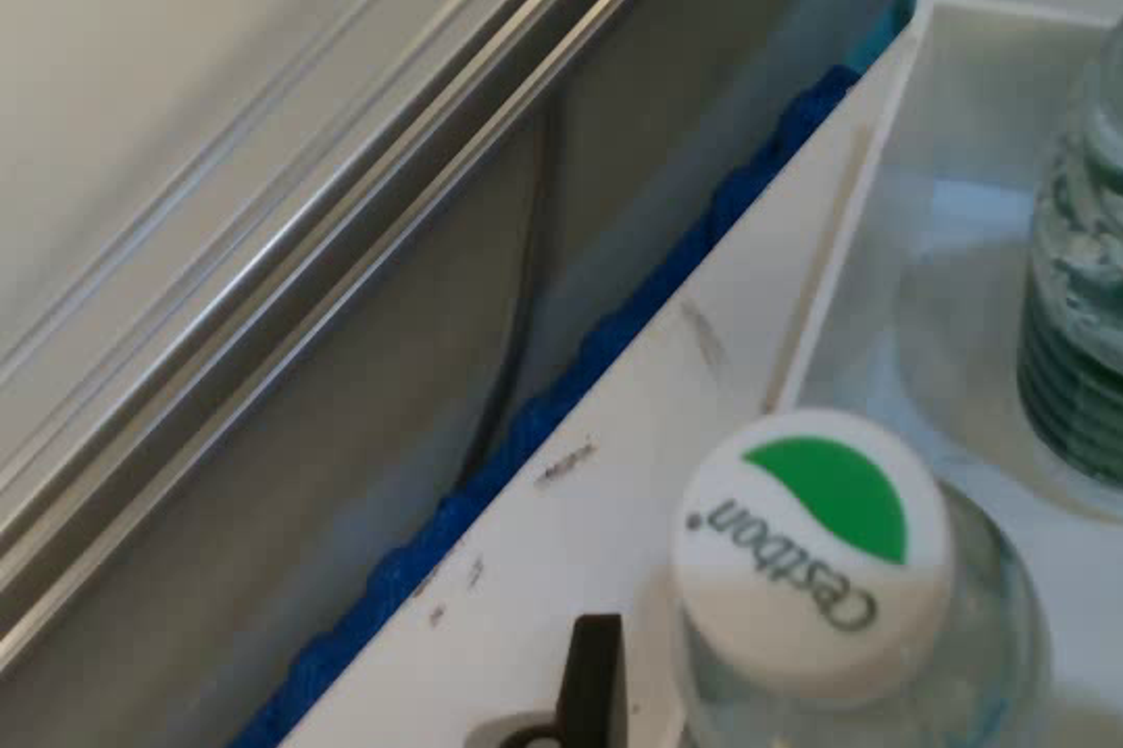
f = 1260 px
how wide the cap at column 813, row 546 is? No need to be exact. Answer in a sentence.
The real width of the cap at column 813, row 546 is roughly 31 mm.
Checking: how far is the cap at column 813, row 546 from my camera right now? No need to be exact. Answer in a sentence.
The z-distance from the camera to the cap at column 813, row 546 is 141 mm.
